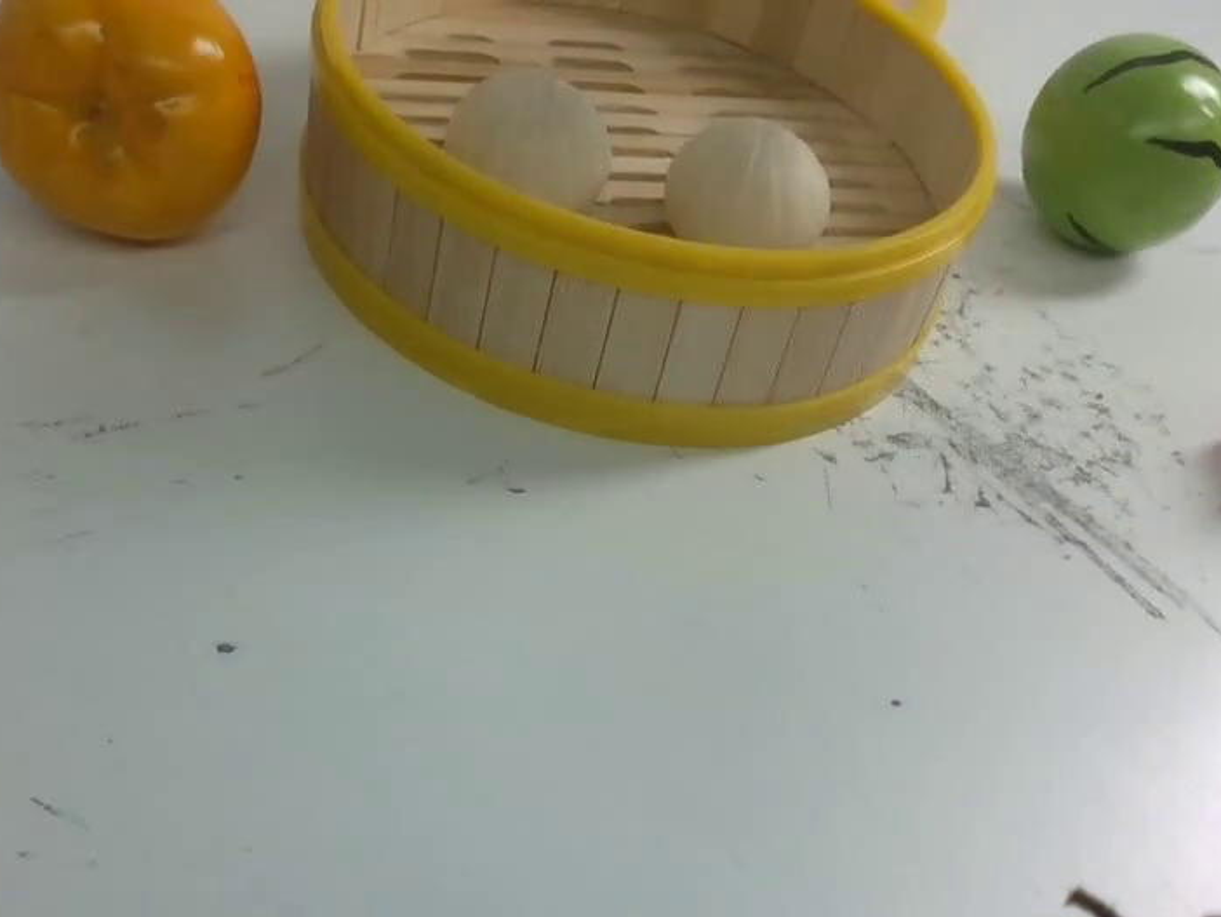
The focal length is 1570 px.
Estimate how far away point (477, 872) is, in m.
0.360
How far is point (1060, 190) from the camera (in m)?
0.577
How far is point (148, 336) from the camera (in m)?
0.466
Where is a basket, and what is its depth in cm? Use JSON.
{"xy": [649, 336], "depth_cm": 45.0}
